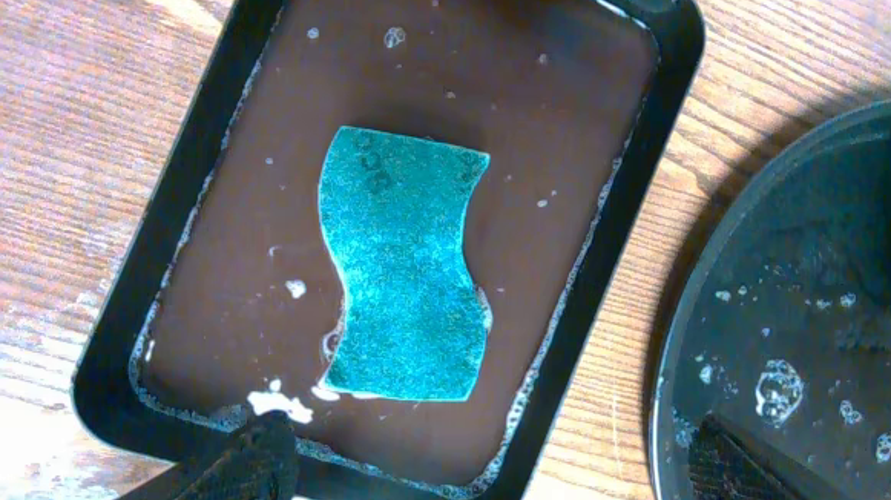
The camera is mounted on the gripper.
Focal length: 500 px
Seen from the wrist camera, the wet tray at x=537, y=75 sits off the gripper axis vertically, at 0.047 meters up.
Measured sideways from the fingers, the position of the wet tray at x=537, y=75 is 0.021 meters to the right.
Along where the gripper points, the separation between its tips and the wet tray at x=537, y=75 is 0.192 meters.
